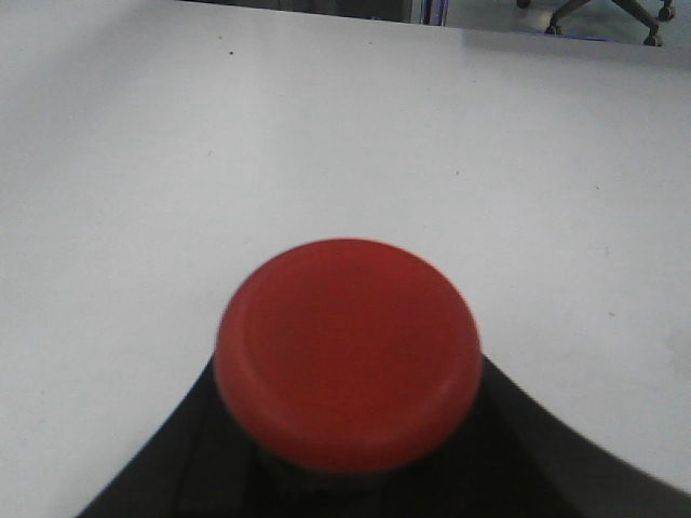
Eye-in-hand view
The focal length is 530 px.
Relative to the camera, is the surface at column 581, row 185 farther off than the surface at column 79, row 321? yes
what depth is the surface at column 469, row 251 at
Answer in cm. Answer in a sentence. It's roughly 18.7 cm from the lens.
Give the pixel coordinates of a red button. column 348, row 350
